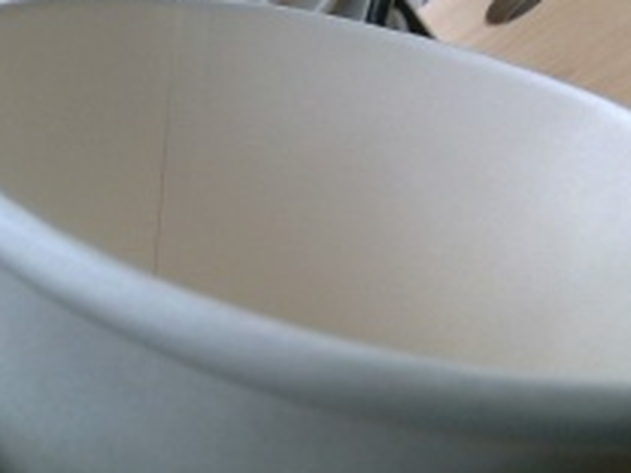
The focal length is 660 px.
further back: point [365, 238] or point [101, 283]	Point [365, 238].
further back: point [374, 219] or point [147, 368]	Point [374, 219].
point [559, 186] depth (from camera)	9.4 centimeters.
